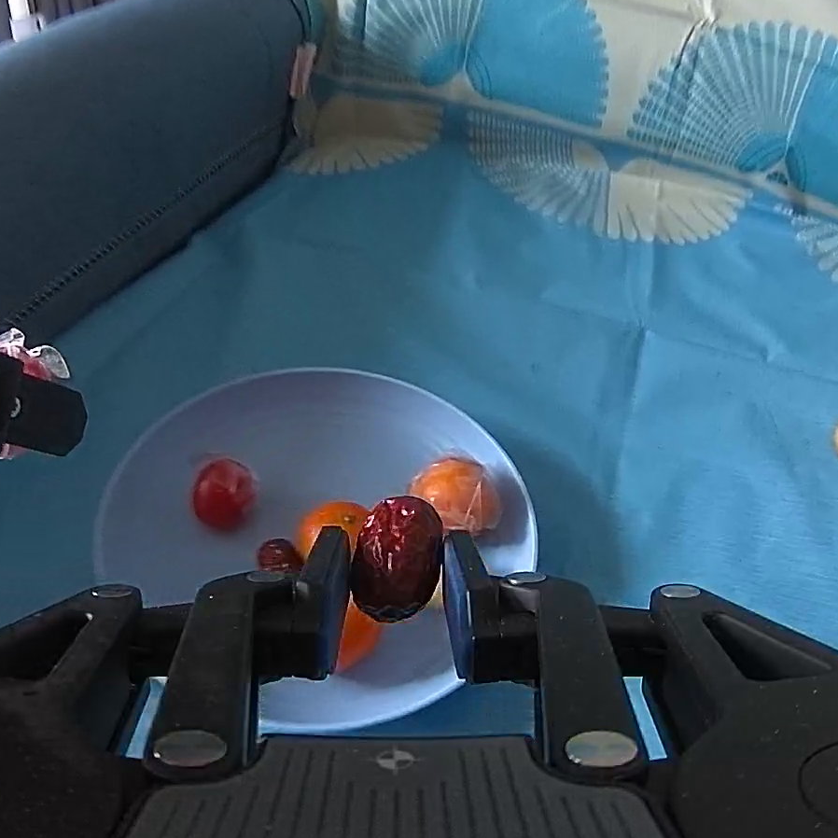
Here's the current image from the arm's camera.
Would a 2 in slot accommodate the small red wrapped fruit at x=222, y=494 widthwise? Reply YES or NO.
YES

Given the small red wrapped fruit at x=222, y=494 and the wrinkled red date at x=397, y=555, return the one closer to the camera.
The wrinkled red date is the nearer one.

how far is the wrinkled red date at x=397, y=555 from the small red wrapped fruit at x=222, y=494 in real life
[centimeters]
About 20.6 cm.

